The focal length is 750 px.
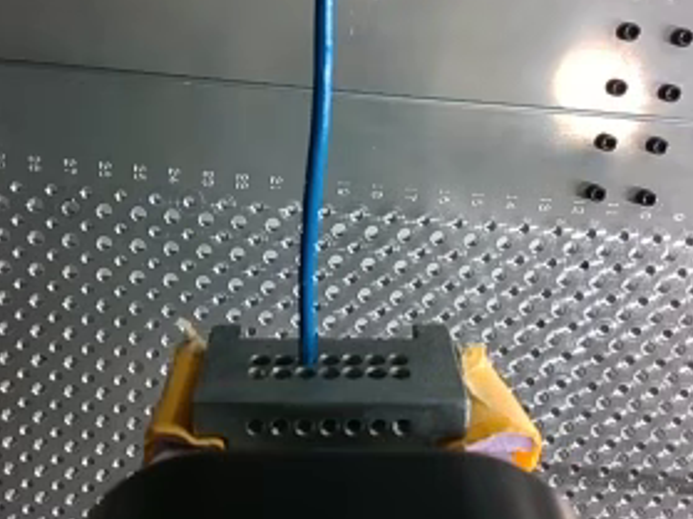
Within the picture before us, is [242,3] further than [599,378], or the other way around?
[599,378]

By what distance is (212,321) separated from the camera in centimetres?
46.3

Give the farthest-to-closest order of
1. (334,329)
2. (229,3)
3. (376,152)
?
1. (334,329)
2. (376,152)
3. (229,3)

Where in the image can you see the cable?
(321, 132)

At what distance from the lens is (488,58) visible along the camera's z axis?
0.422 m

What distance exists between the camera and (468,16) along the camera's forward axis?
41.5cm

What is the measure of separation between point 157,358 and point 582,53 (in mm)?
310

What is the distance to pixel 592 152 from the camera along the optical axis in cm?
44.0

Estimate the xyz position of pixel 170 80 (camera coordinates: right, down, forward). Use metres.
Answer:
(-0.099, -0.101, 0.418)

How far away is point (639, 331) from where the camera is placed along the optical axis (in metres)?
0.477

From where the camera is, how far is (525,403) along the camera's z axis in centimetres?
48.8

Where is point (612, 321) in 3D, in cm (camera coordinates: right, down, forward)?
(16.5, 3.9, 47.3)

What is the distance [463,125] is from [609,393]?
0.656ft

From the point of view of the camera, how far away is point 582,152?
440 millimetres

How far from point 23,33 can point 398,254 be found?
0.246 metres

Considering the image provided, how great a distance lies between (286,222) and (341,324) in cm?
7.4

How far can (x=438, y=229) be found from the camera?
0.450m

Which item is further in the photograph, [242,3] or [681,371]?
[681,371]
